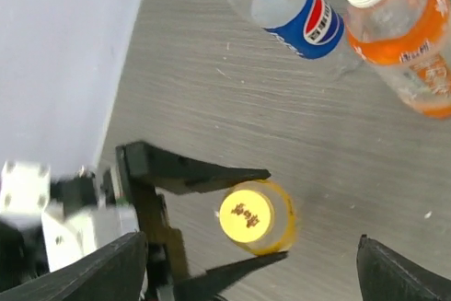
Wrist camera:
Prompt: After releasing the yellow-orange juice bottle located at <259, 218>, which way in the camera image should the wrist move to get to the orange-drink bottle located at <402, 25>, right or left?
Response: right

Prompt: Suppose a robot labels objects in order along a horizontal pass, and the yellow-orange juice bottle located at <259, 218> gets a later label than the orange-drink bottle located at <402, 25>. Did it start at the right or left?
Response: right

